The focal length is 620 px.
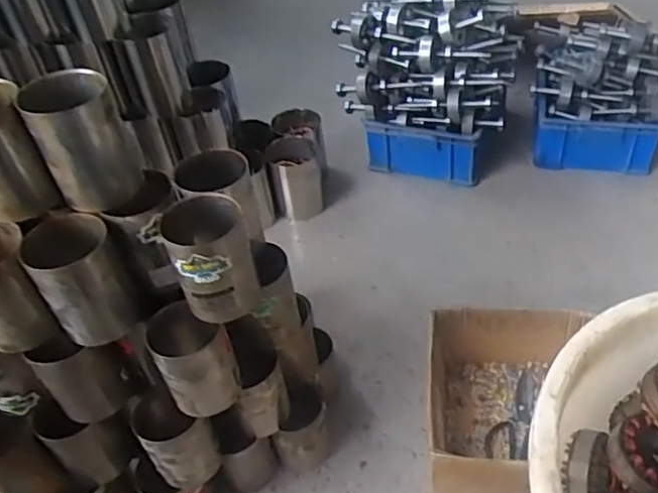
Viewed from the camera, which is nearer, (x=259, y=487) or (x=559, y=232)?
(x=259, y=487)

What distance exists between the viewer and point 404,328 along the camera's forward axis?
1.235 meters

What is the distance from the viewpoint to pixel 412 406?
45.14 inches

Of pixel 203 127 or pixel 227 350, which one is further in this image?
pixel 203 127

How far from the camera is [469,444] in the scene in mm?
1012

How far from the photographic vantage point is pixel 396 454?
102.6 centimetres

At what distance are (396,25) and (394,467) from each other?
910mm

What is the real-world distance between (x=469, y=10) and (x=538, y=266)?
58.0 cm

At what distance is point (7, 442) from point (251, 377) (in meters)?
0.356

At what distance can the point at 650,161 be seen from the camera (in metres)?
1.434

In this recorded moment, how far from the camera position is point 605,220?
4.547ft

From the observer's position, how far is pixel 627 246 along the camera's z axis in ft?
4.331

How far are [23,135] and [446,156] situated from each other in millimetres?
949

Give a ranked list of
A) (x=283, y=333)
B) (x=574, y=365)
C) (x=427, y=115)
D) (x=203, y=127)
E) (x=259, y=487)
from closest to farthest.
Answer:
1. (x=574, y=365)
2. (x=283, y=333)
3. (x=259, y=487)
4. (x=203, y=127)
5. (x=427, y=115)

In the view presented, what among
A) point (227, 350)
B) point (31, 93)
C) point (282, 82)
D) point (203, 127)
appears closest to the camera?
point (31, 93)

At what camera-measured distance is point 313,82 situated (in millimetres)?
1996

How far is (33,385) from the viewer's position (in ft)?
2.766

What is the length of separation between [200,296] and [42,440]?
1.184ft

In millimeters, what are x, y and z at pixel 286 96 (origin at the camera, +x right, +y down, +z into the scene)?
(-127, -460, 1941)

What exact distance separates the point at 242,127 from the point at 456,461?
875 mm

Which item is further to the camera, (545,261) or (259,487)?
(545,261)

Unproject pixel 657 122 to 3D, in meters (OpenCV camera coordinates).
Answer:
(0.768, -0.291, 1.396)

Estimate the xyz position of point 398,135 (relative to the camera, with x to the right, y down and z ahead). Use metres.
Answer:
(0.163, -0.259, 1.450)
